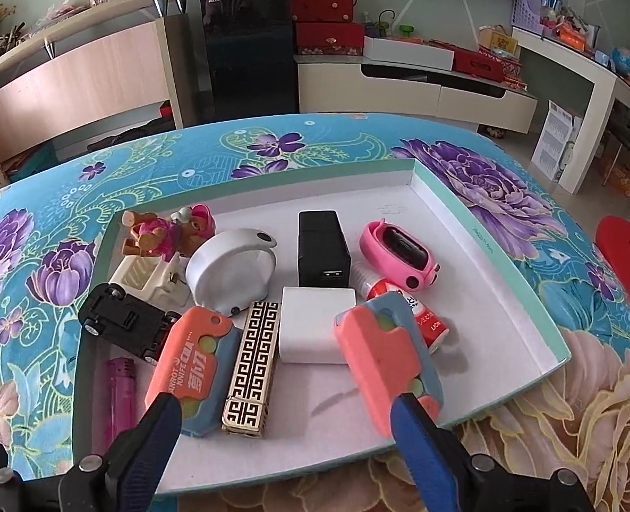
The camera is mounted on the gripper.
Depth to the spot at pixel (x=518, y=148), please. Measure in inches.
Around 62.0 inches
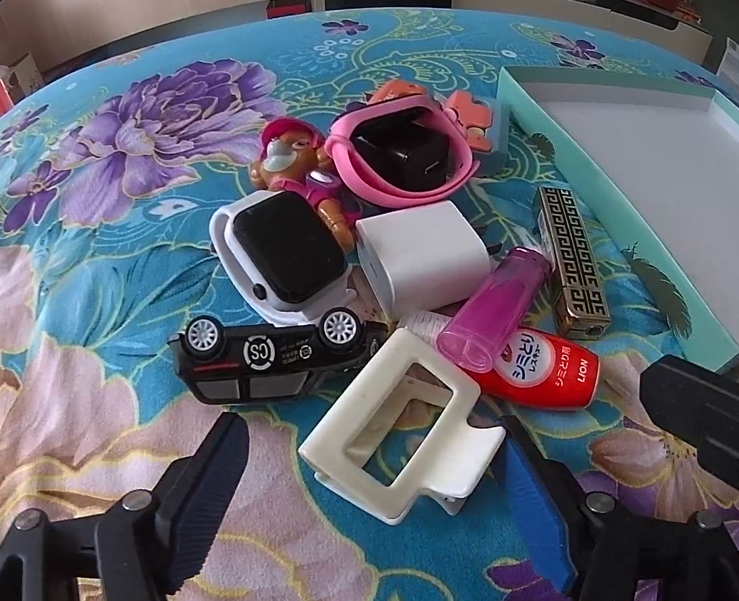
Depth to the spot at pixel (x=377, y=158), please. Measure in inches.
Around 6.8 inches
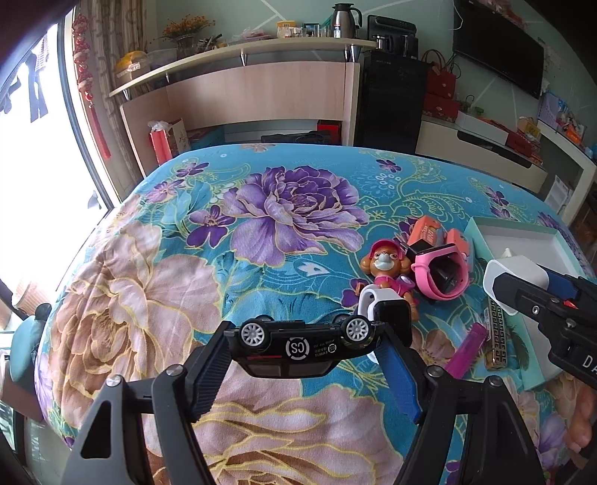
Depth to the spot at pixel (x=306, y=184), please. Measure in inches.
Around 12.9 inches
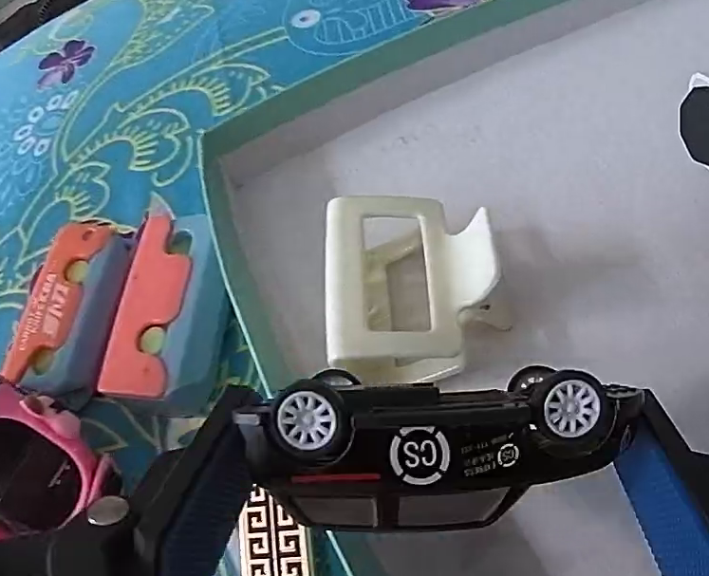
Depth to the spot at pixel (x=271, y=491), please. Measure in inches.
Around 4.0 inches
